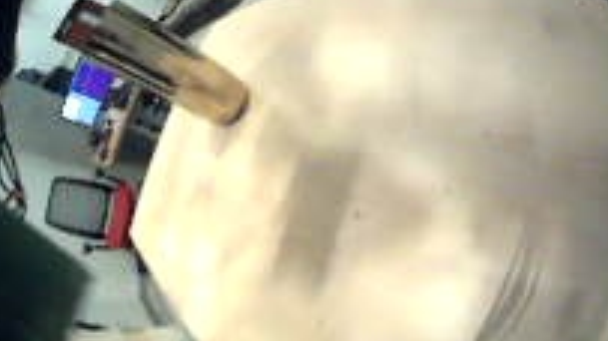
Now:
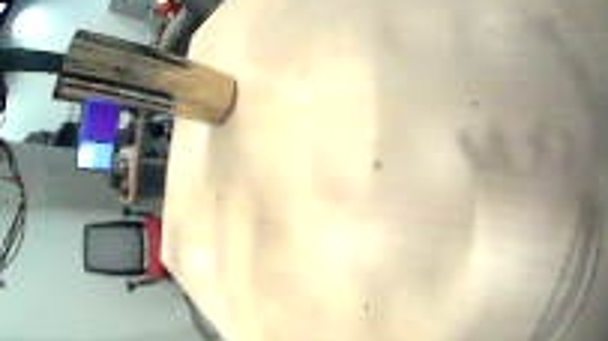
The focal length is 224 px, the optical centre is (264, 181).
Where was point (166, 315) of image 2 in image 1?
[116, 283]
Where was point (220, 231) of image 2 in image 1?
[200, 227]
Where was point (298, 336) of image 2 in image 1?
[256, 337]
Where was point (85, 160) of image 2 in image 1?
[70, 110]
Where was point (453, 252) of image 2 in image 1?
[400, 300]
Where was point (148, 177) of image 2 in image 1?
[127, 144]
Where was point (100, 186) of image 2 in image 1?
[78, 141]
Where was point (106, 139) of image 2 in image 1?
[96, 94]
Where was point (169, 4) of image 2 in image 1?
out of view
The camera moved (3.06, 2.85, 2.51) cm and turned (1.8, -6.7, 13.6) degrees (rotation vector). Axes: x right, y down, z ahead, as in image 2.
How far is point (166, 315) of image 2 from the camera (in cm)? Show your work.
In image 1: (116, 283)
Lens distortion: too large to triangulate
Depth by eye: about 191.2 cm
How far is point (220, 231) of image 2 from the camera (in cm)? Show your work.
In image 1: (200, 227)
Lens distortion: small
With the camera's turn undone = (200, 227) rotated by (-1.8, 6.7, -13.6) degrees = (240, 244)
Parallax in x = 240 - 220 = 20 px
Pixels from centre = 240 - 264 = -24 px
Depth = (focal length * move right - pixels from centre * move ahead) / parallax = (224 * 3.06 - (-24) * 2.51) / 20 = (685.44 - (-60.24)) / 20 = 745.68 / 20 = 37.3 cm
